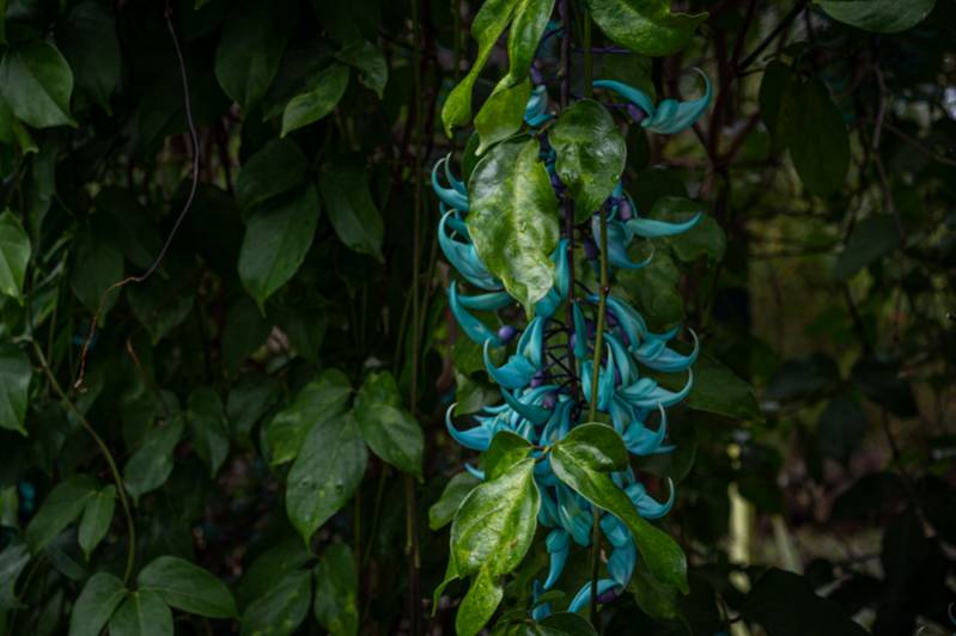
Question: The green leaflet near (515,219): how wide in meters? Format: JSON
Answer: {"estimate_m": 0.06}

Question: Guess the length of the claw-shaped petal near (470,320). In meters, please. Format: JSON
Answer: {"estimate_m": 0.06}

Question: Length of the straight line joining the drooping inflorescence near (566,352) and the green leaflet near (515,219) in meters? Format: JSON
Answer: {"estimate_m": 0.19}

Question: Please estimate the real-world length of the green leaflet near (515,219), taking its longest visible dimension. In meters, please. Format: JSON
Answer: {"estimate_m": 0.12}

